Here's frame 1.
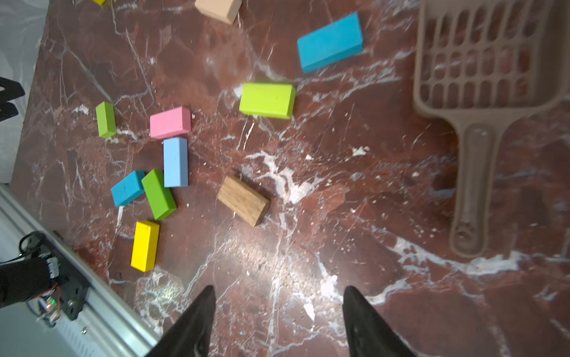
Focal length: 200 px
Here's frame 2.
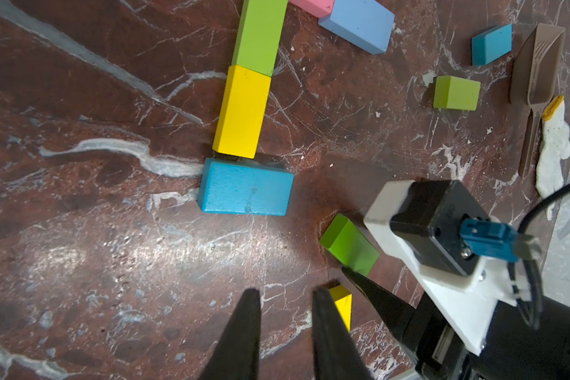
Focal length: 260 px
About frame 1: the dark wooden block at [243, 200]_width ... 3.3 centimetres
